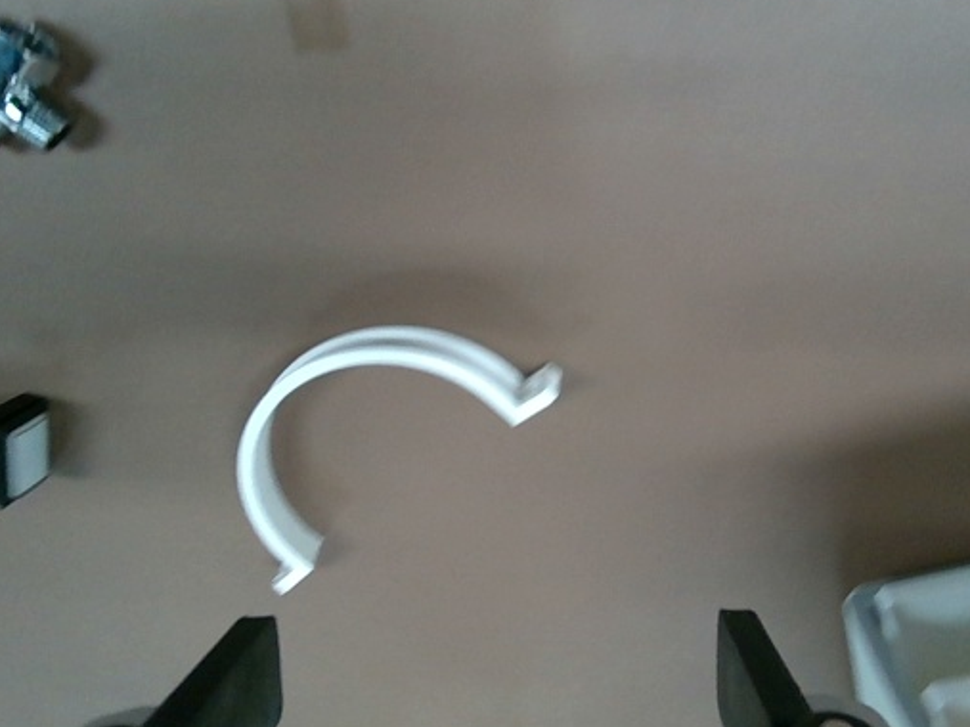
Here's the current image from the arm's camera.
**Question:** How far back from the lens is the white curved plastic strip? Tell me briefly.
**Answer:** Along the camera's viewing axis, the white curved plastic strip is 36.4 cm out.

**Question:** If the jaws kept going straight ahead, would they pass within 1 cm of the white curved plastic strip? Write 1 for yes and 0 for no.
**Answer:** 0

